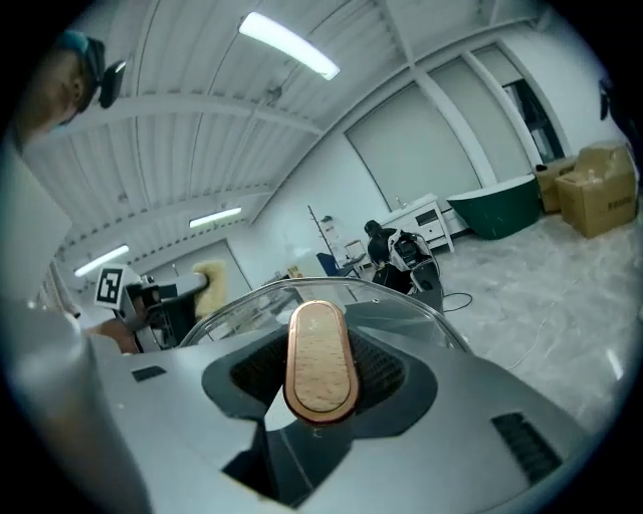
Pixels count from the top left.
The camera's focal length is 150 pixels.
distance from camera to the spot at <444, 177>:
1.87 metres
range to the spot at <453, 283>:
1.22 metres
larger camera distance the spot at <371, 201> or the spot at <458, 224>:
the spot at <371, 201>
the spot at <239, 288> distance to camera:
4.50 metres
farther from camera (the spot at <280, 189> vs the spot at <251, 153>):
the spot at <280, 189>
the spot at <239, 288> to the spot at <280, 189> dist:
3.32 metres
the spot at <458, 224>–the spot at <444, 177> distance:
0.78 metres
